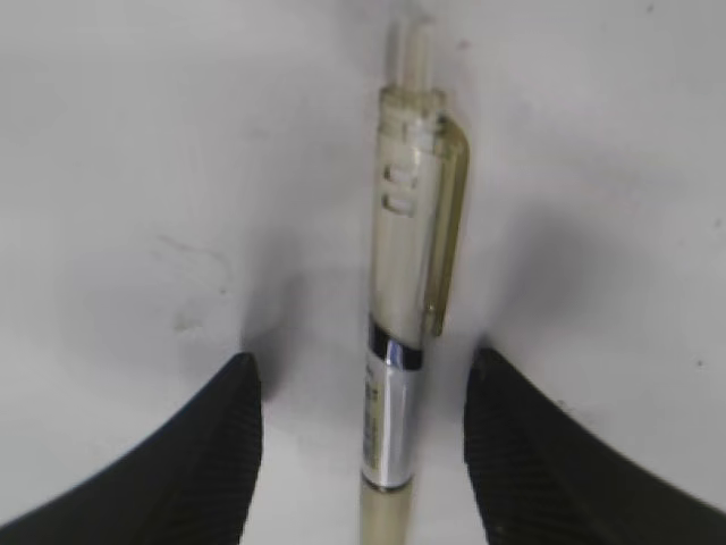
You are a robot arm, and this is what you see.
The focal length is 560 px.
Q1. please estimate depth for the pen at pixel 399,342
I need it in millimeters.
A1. 103 millimeters

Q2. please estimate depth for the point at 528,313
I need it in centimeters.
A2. 11.0 centimeters

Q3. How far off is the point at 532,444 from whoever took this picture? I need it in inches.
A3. 3.2 inches

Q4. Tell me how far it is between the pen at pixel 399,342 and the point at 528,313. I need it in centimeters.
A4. 2.7 centimeters

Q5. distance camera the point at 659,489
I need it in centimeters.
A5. 7.0 centimeters

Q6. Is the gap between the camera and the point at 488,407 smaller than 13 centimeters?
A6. Yes

